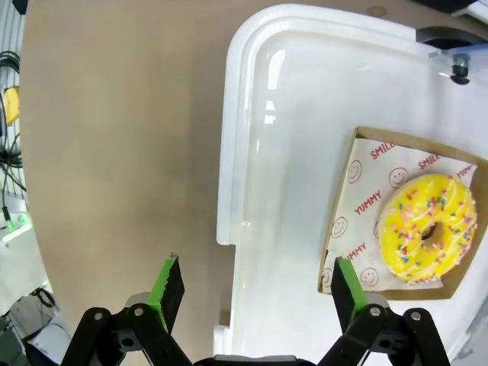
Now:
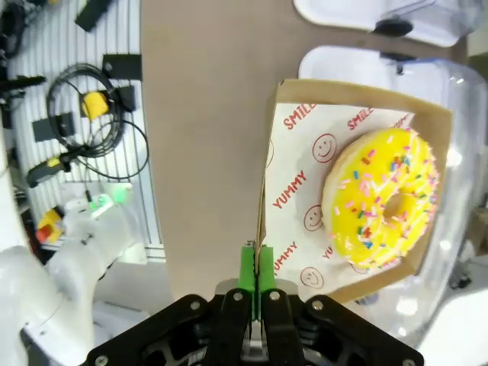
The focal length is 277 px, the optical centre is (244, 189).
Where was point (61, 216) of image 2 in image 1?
out of view
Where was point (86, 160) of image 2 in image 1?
[10, 169]
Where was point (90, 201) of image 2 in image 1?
[8, 220]
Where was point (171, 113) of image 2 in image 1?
[43, 129]
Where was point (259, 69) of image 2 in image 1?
[163, 53]
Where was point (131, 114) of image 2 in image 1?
hidden
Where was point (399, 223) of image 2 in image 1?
moved
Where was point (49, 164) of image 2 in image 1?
out of view
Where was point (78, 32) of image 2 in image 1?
[15, 14]
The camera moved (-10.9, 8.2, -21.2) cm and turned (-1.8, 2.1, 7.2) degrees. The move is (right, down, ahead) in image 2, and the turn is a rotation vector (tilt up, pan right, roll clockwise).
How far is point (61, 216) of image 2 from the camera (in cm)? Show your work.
Match in image 1: out of view, so can't triangulate
Depth ≈ 69.1 cm
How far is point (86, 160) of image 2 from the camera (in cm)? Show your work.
Match in image 1: (10, 169)
Lens distortion: too large to triangulate
Depth ≈ 62.2 cm
